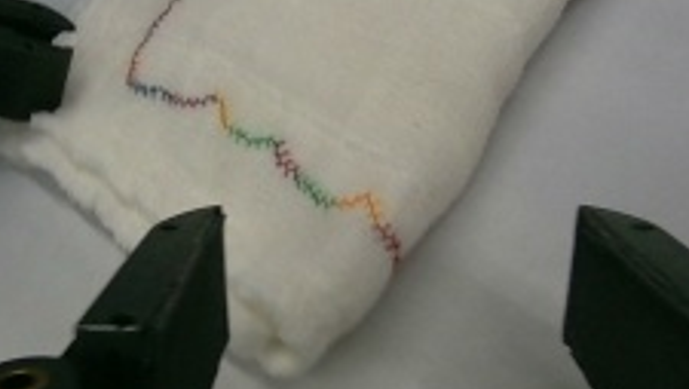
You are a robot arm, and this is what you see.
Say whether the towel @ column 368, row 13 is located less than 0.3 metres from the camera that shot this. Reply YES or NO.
YES
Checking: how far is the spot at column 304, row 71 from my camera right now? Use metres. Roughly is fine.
About 0.16 metres
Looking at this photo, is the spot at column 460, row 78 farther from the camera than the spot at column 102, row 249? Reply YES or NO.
NO
